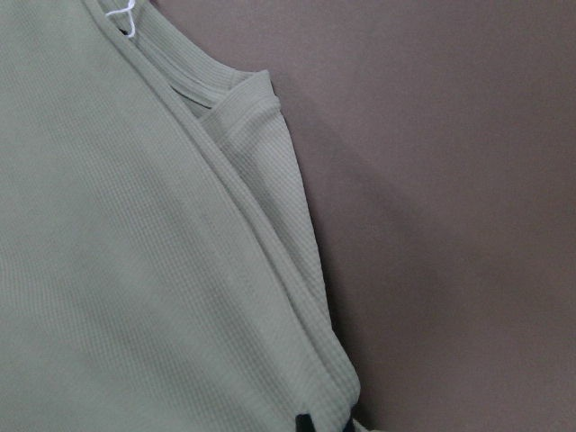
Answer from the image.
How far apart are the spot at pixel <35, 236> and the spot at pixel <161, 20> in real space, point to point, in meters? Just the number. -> 0.143
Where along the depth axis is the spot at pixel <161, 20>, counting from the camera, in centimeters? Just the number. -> 23.5
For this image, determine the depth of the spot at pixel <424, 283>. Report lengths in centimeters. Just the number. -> 20.6
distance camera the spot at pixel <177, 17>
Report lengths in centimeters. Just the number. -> 23.7
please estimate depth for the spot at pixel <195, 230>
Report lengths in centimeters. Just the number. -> 21.0
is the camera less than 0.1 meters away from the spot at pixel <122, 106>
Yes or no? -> no
